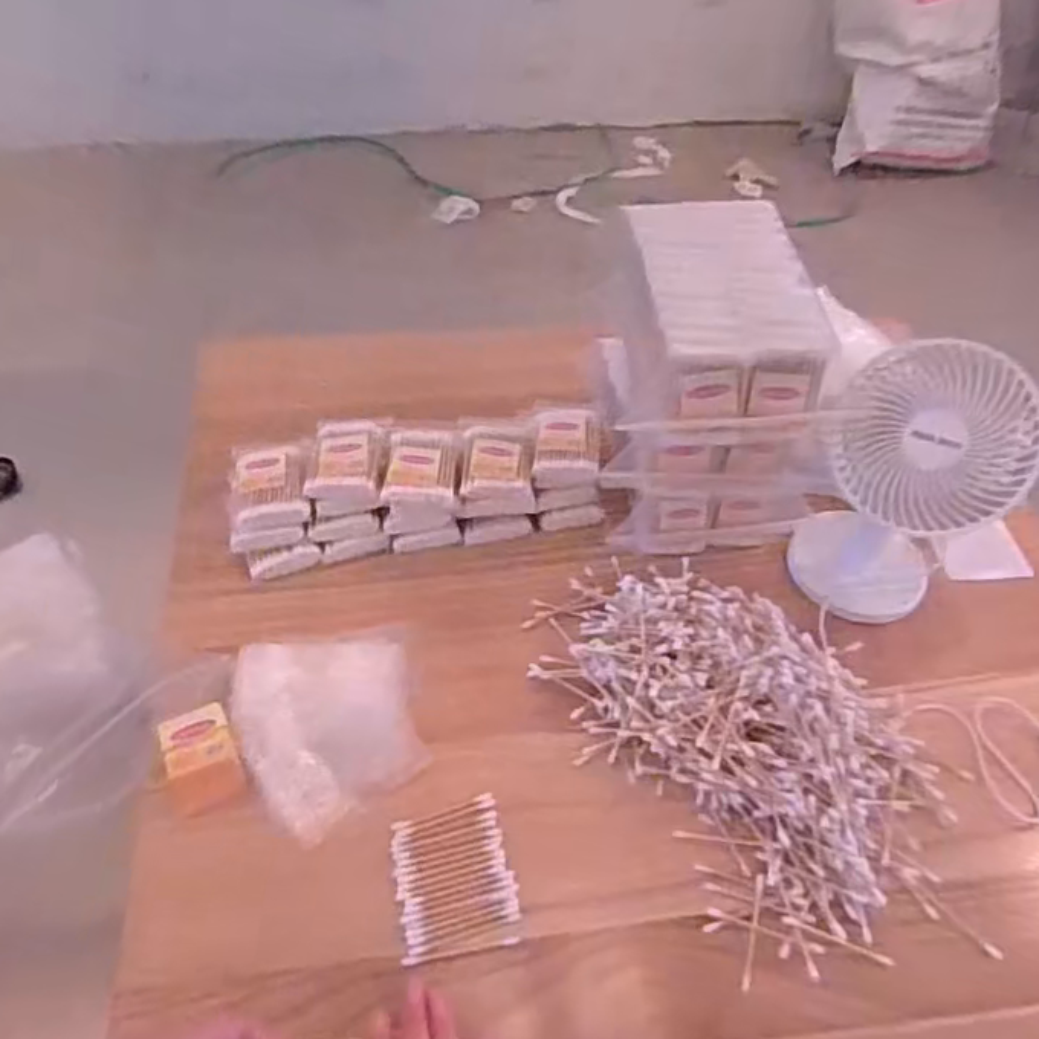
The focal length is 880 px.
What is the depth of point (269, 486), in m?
0.719
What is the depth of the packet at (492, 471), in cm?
74.6
